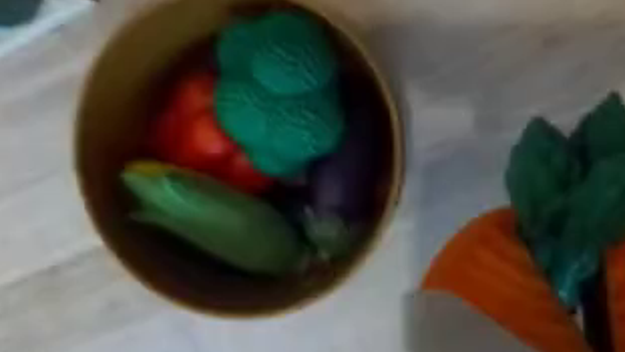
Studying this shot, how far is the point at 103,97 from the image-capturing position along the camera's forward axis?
0.328 meters

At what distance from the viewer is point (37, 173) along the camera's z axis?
0.431 metres

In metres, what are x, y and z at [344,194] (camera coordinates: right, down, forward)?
(0.015, 0.008, 0.329)

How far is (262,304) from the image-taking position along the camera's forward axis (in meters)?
0.314

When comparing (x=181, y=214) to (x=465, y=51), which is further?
(x=465, y=51)

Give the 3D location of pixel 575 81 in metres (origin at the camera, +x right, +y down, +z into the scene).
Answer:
(0.136, -0.049, 0.369)

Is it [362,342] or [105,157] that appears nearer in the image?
[105,157]

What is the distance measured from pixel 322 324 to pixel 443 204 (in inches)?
3.70

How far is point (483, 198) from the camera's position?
38.0cm

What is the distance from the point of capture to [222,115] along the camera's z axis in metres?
0.314

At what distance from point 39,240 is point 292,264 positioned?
17.0 cm

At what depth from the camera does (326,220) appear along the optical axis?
331 millimetres

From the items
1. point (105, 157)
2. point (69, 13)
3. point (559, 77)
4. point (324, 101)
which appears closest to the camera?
point (324, 101)

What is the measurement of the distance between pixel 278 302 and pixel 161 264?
57mm

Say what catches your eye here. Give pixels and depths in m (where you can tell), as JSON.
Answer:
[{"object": "vegetable", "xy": [581, 194]}, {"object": "bucket", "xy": [131, 242], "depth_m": 0.329}]

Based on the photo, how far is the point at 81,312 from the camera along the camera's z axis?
0.429 m

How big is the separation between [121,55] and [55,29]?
0.395ft

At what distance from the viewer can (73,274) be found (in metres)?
0.429
